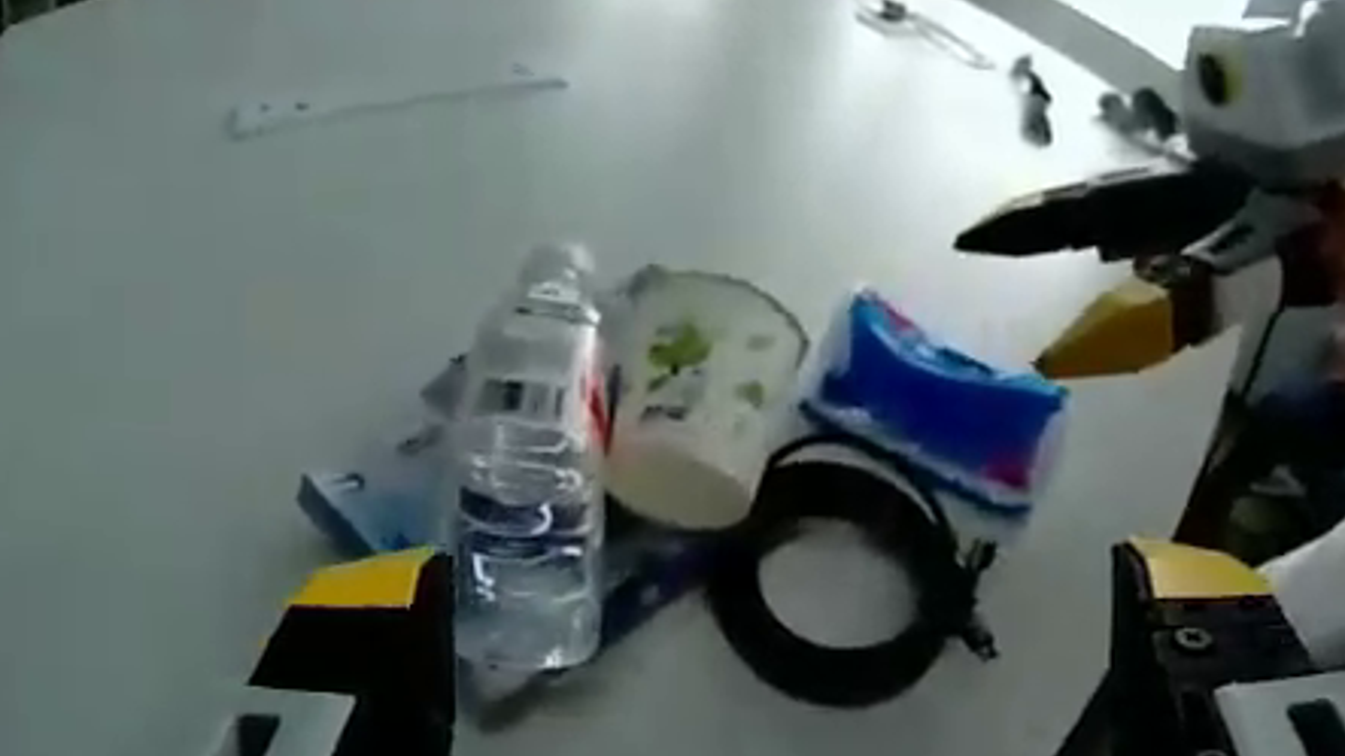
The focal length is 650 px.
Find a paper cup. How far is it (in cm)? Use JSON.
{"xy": [699, 393], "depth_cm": 21.6}
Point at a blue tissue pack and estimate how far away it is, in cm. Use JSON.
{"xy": [939, 405], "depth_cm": 31.5}
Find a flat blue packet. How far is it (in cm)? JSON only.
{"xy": [356, 499], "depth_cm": 18.4}
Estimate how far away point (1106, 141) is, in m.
0.990
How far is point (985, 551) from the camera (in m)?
0.255
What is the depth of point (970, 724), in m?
0.203
